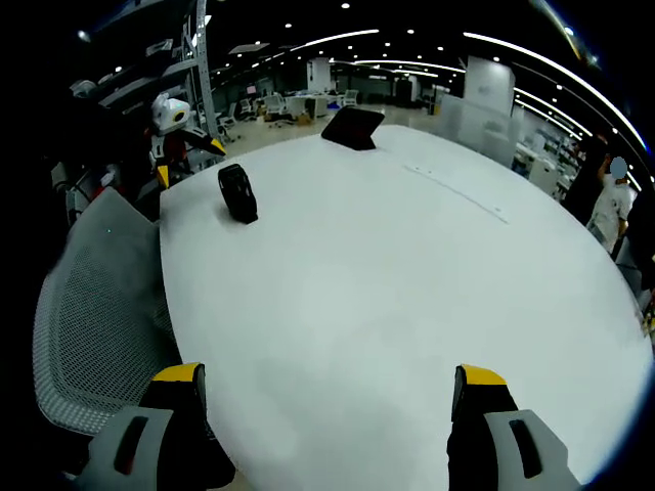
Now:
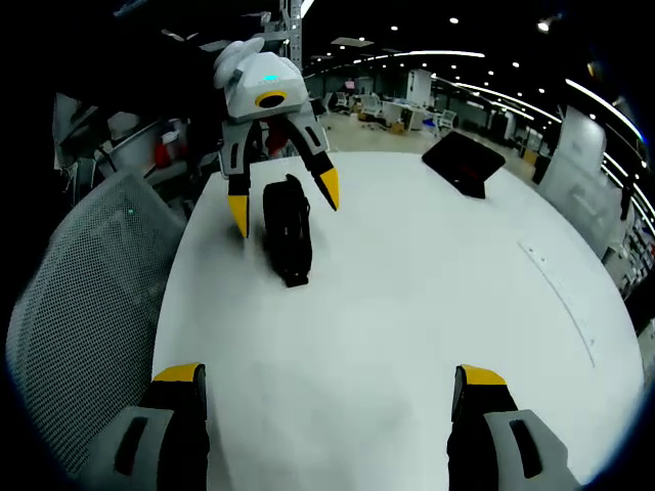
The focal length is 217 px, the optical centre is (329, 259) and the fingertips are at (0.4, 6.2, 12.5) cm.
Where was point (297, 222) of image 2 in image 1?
[243, 186]
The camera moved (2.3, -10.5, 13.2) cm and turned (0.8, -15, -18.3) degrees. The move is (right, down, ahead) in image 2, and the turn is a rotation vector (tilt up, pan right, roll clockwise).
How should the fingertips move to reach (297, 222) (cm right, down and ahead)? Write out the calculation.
Same point in image 1: (243, 186)
Lens distortion: too large to triangulate
Estimated depth ≈ 21.5 cm
Right of the camera = (x - centre x) * depth / focal length = (297 - 329) * 21.5 / 217 = -3.2 cm
Down from the camera = (y - centre y) * depth / focal length = (222 - 259) * 21.5 / 217 = -3.7 cm
Offset = (right, down, depth) - fingertips = (-3.2, -3.7, 21.5) - (0.4, 6.2, 12.5) = (-3.6, -9.9, 9.0) cm
Between the fingers? no
